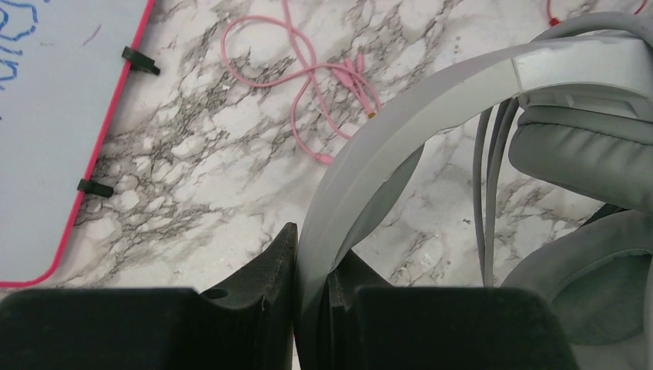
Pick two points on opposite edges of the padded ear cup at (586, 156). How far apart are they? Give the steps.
True size ≈ 2.7 cm
Opposite edges: (578, 192), (597, 113)
Size in the image = √((597 − 578)² + (192 − 113)²) = 81 px
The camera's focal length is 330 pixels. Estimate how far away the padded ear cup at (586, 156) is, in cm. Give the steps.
Depth = focal length × true size / size in the image = 330 × 2.7 / 81 = 11.0 cm
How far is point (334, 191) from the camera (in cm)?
9.1
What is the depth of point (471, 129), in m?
0.41
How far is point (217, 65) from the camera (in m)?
0.40
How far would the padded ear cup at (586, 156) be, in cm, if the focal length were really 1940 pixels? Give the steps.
Depth = focal length × true size / size in the image = 1940 × 2.7 / 81 = 64.7 cm
